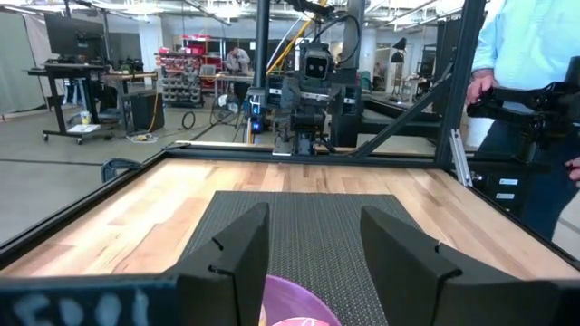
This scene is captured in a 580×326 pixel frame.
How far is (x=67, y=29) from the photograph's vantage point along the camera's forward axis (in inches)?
127.31

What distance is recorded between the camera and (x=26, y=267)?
1.183ft

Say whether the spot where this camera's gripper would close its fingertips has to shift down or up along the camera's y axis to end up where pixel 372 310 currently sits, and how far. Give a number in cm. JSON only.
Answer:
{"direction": "down", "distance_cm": 13.6}

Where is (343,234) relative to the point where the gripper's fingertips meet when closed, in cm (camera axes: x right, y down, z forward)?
(6.8, 8.5, 33.8)

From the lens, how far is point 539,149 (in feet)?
2.508

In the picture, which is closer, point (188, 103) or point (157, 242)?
point (157, 242)

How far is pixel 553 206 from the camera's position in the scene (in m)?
0.831

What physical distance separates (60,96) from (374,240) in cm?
422.6

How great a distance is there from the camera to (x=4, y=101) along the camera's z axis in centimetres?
381.5

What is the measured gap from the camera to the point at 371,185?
619 millimetres

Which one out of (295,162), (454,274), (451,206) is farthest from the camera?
(295,162)

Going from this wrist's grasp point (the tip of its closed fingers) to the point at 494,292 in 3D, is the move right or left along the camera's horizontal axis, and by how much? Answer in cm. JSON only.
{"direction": "right", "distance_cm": 2.4}

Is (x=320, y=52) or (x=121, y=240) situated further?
(x=320, y=52)

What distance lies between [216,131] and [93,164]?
1.377m

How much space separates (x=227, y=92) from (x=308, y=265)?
14.038 feet

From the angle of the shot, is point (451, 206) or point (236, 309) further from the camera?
point (451, 206)

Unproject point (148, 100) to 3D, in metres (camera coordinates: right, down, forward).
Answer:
(-1.818, -0.820, 3.676)

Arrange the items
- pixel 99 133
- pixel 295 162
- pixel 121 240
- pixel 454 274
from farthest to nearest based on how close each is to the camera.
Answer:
1. pixel 99 133
2. pixel 295 162
3. pixel 121 240
4. pixel 454 274

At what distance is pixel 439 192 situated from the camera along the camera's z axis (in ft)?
1.960

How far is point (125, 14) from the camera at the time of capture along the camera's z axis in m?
4.093

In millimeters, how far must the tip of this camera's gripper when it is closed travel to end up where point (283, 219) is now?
378

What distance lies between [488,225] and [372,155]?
345mm

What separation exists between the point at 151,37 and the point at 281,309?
495.5 cm

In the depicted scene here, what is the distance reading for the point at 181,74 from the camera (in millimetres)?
4342

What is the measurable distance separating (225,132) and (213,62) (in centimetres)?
140.7

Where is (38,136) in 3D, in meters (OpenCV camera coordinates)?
(-2.949, -0.346, 3.367)

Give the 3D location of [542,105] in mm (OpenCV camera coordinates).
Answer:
(597, -145, 693)
